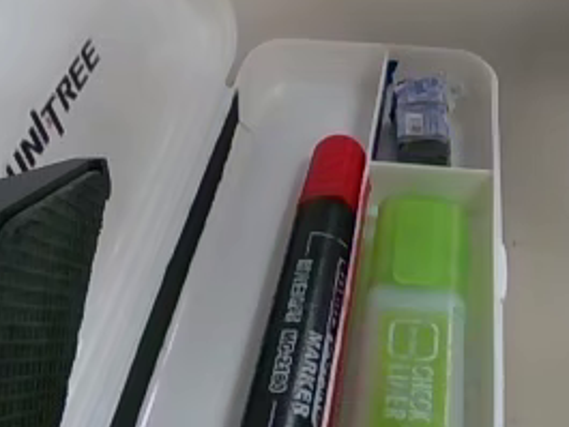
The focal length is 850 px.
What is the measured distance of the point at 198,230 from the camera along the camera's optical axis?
253 mm

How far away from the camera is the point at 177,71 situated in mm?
260

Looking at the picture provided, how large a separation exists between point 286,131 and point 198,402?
0.336 ft

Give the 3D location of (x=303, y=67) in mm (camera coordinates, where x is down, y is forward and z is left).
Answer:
(-52, 297, -7)

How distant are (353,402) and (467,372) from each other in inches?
1.15

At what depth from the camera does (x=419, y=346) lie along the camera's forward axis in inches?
8.32

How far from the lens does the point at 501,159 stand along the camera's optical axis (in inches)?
10.61

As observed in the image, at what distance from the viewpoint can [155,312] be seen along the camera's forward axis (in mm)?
233

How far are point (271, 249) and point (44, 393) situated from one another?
16.8 cm

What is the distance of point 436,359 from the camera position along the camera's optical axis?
0.209 m

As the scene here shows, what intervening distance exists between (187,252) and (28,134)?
0.063 m

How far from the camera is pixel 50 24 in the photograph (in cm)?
21.2

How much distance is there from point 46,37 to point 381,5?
0.162m

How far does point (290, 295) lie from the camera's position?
0.220 meters

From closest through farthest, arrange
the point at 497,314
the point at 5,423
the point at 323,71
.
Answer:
the point at 5,423
the point at 497,314
the point at 323,71

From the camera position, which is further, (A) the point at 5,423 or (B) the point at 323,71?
(B) the point at 323,71

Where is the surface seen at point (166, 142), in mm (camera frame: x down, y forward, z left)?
(-21, 253, 35)

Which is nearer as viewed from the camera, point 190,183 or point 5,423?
point 5,423

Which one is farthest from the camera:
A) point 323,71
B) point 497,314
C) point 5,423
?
point 323,71

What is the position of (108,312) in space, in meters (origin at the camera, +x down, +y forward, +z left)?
(0.025, 0.224, 0.045)

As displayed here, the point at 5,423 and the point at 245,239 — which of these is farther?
the point at 245,239

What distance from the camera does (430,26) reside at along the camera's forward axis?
320 millimetres

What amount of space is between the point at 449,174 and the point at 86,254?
16.3 centimetres
